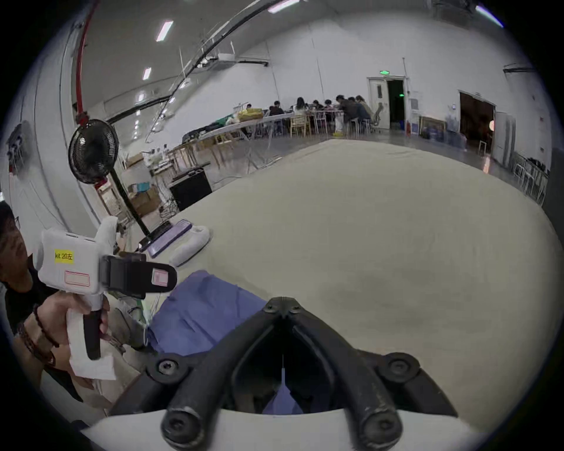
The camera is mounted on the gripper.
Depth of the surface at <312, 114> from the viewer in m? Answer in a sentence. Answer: Looking through the camera, the surface at <312, 114> is about 4.36 m away.
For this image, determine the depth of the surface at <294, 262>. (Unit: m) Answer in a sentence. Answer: From the viewpoint of this photo, the surface at <294, 262> is 0.31 m away.
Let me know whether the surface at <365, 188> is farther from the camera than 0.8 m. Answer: nope
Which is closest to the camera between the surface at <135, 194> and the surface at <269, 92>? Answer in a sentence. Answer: Between the surface at <135, 194> and the surface at <269, 92>, the one that comes first in depth is the surface at <135, 194>.
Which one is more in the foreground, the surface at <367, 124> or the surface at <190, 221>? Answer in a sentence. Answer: Comparing the surface at <367, 124> and the surface at <190, 221>, the smaller distance from the camera belongs to the surface at <190, 221>.
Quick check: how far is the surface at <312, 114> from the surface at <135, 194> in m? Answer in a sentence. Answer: Between the surface at <312, 114> and the surface at <135, 194>, the distance is 5.01 m.
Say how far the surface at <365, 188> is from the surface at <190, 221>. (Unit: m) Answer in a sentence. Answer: The direct distance between the surface at <365, 188> and the surface at <190, 221> works out to 0.59 m.
